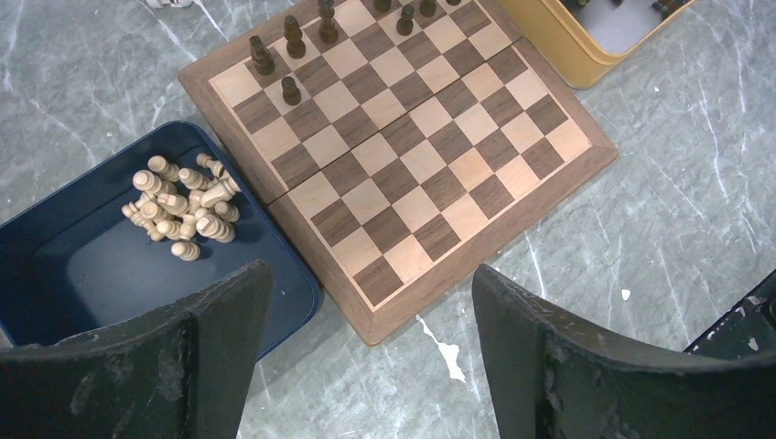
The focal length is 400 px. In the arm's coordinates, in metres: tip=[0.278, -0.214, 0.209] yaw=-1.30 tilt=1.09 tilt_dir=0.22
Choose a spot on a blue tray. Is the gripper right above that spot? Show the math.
Blue tray: at (87, 273)
Spot straight below the gripper: (359, 287)
Gap right in the image ≈ -0.227 m
Gap up in the image ≈ 0.009 m
Image right, in the arm's axes = (cos(yaw), sin(yaw)) = (cos(-1.30), sin(-1.30)) = (0.267, -0.964)
Image up, in the arm's axes = (-sin(yaw), cos(yaw)) = (0.964, 0.267)
Move = gap right * image right + gap up * image up = -0.227 * (0.267, -0.964) + 0.009 * (0.964, 0.267) = (-0.052, 0.221) m
New position = tip + move = (0.278, -0.214) + (-0.052, 0.221) = (0.226, 0.007) m
Length of the move = sqrt((-0.052)^2 + 0.221^2) = 0.227 m
Lined up (within 0.02 m)? 0.227 >= 0.02, so no
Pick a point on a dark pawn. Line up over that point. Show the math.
Dark pawn: at (292, 95)
Spot straight below the gripper: (359, 287)
Gap right in the image ≈ -0.059 m
Gap up in the image ≈ 0.157 m
Image right, in the arm's axes = (cos(yaw), sin(yaw)) = (cos(-1.30), sin(-1.30)) = (0.267, -0.964)
Image up, in the arm's axes = (-sin(yaw), cos(yaw)) = (0.964, 0.267)
Move = gap right * image right + gap up * image up = -0.059 * (0.267, -0.964) + 0.157 * (0.964, 0.267) = (0.136, 0.099) m
New position = tip + move = (0.278, -0.214) + (0.136, 0.099) = (0.414, -0.115) m
Length of the move = sqrt(0.136^2 + 0.099^2) = 0.168 m
Lined up before moving (within 0.02 m)? 0.168 >= 0.02, so no
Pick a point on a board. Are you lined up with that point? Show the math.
Board: at (437, 141)
Spot straight below the gripper: (359, 287)
Gap right in the image ≈ 0.067 m
Gap up in the image ≈ 0.128 m
Image right, in the arm's axes = (cos(yaw), sin(yaw)) = (cos(-1.30), sin(-1.30)) = (0.267, -0.964)
Image up, in the arm's axes = (-sin(yaw), cos(yaw)) = (0.964, 0.267)
Move = gap right * image right + gap up * image up = 0.067 * (0.267, -0.964) + 0.128 * (0.964, 0.267) = (0.141, -0.030) m
New position = tip + move = (0.278, -0.214) + (0.141, -0.030) = (0.419, -0.244) m
Length of the move = sqrt(0.141^2 + (-0.030)^2) = 0.144 m
Lined up (within 0.02 m)? 0.144 >= 0.02, so no
